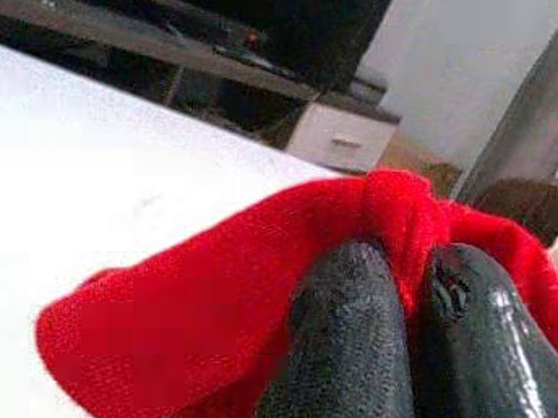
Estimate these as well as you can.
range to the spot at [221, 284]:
12.5 centimeters
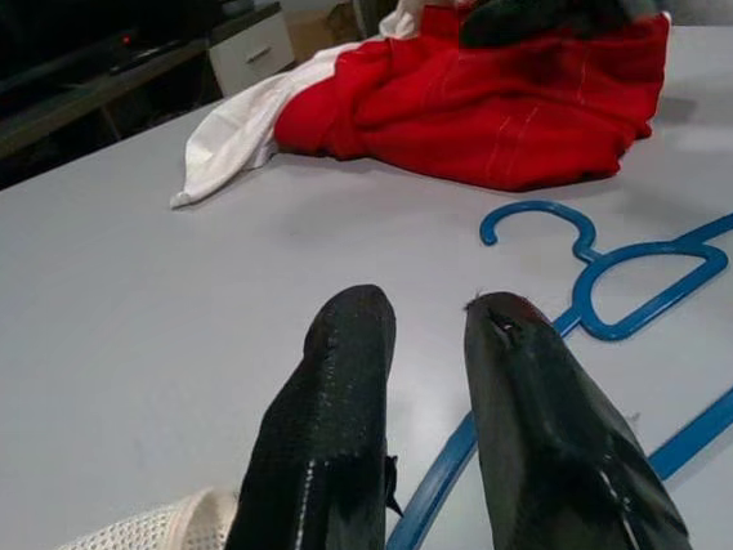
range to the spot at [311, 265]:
30.7 centimeters
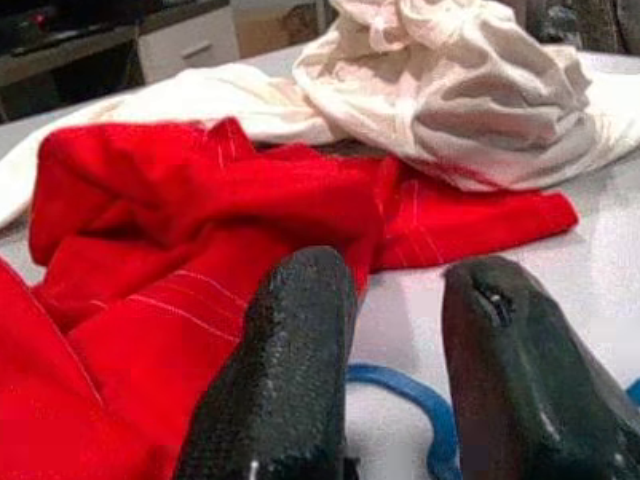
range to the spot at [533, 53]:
32.4 centimeters
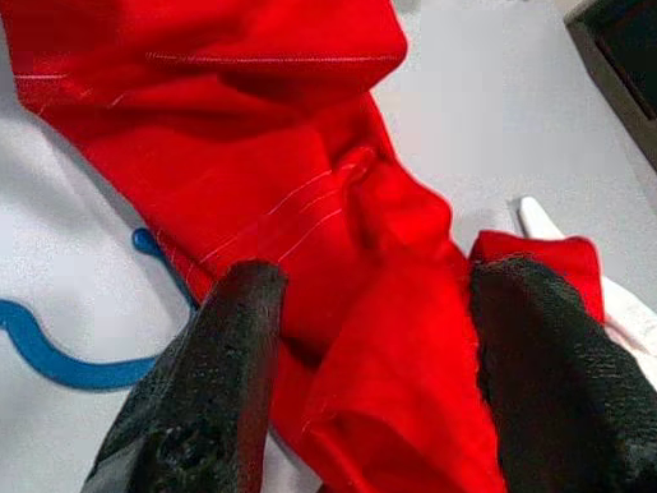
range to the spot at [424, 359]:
13.7 centimeters
